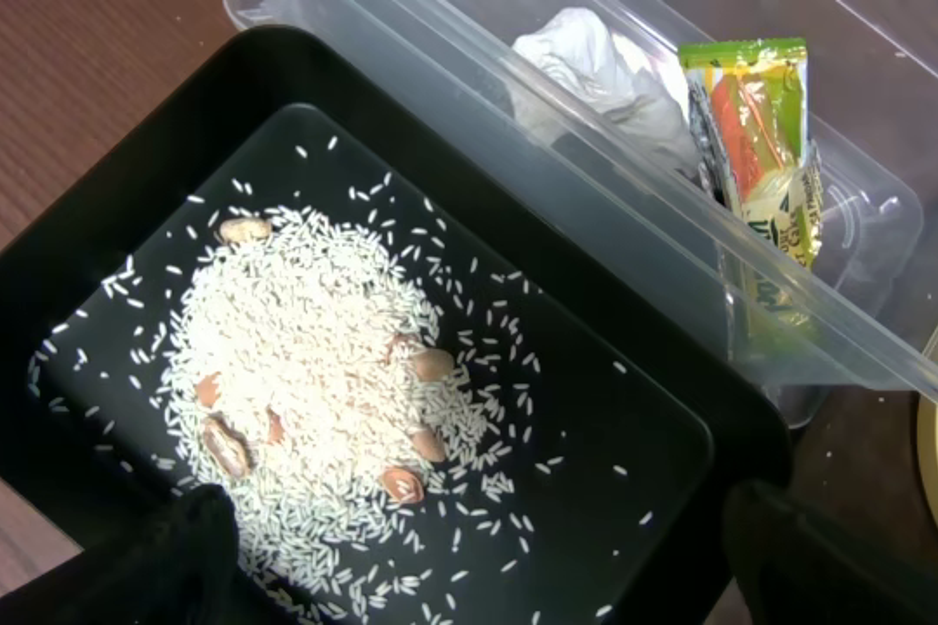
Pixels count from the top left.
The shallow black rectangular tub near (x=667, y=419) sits 172 mm from the gripper's fingertips.
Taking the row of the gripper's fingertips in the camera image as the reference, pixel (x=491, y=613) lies below it.
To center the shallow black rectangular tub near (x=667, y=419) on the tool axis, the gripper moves 83 mm to the right and 76 mm down.
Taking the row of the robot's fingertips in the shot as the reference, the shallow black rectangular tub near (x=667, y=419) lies above it.
